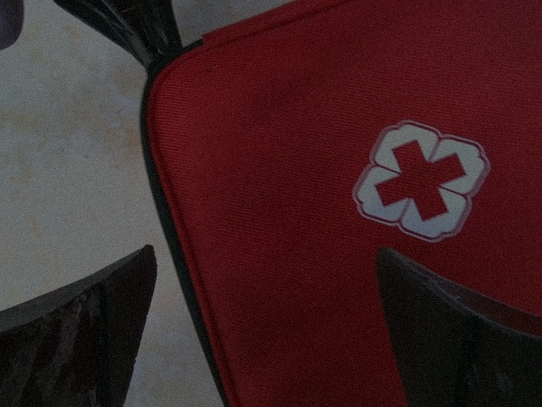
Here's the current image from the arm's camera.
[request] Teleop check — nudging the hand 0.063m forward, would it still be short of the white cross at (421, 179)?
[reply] no
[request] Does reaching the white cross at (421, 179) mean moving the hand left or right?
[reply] I'd say right.
